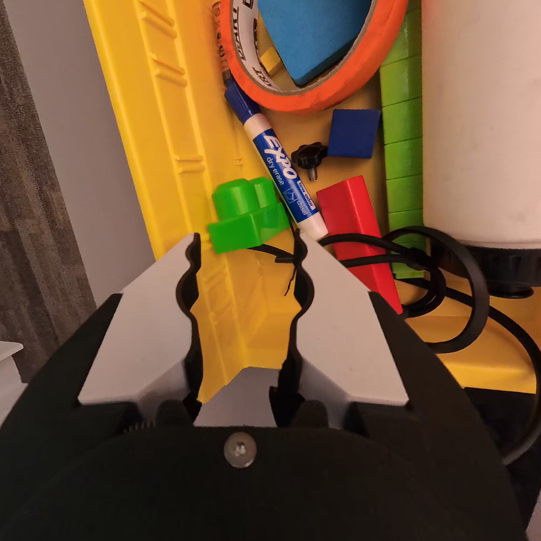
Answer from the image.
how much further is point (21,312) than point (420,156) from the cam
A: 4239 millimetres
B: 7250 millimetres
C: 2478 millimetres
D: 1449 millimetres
D
